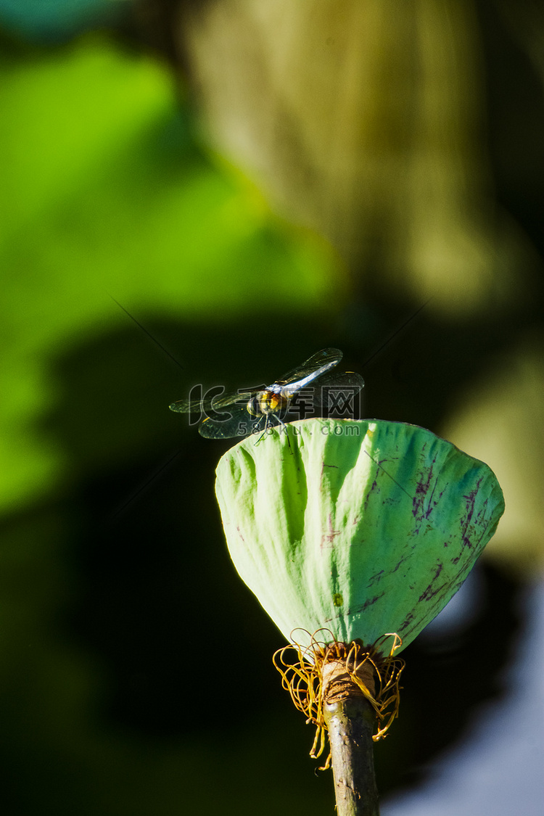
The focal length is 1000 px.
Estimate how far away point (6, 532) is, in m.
0.445
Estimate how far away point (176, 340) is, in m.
0.455
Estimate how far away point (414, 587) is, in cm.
32.8
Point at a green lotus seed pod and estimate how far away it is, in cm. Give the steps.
Pixel: (355, 524)
Opposite edges: (223, 519), (492, 531)
Apparent size = √((492 - 223)² + (531 - 519)²) = 269 px
True size ≈ 8.8 cm
Depth = focal length × true size / apparent size = 1000 × 8.8 / 269 = 32.7 cm
